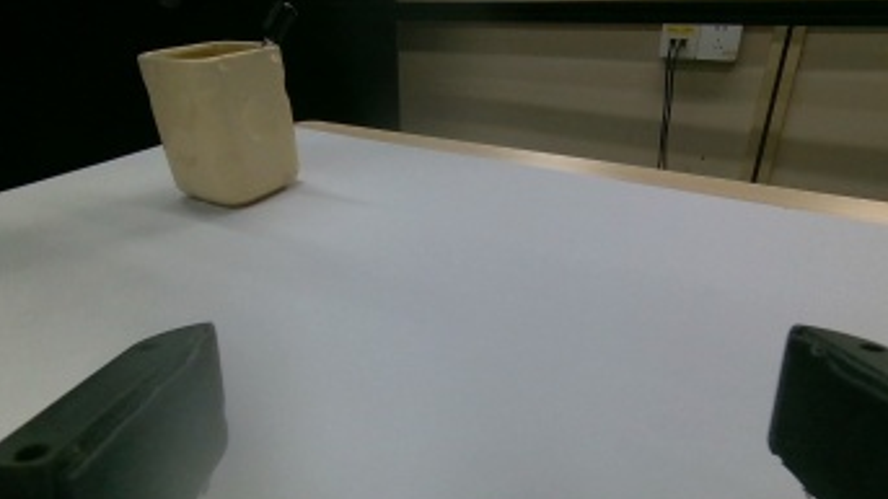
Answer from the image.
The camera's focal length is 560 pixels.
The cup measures 97 millimeters across.
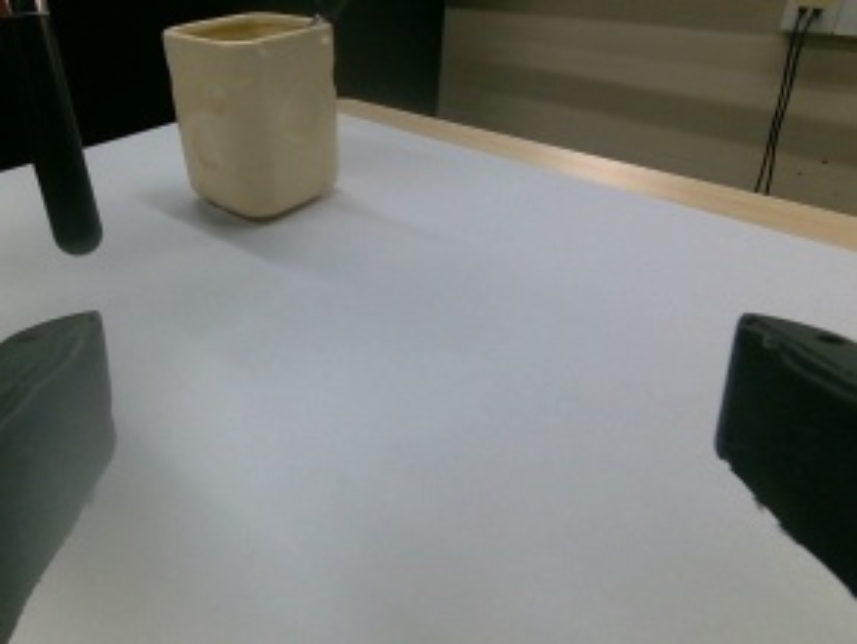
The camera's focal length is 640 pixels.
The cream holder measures 94 millimeters across.
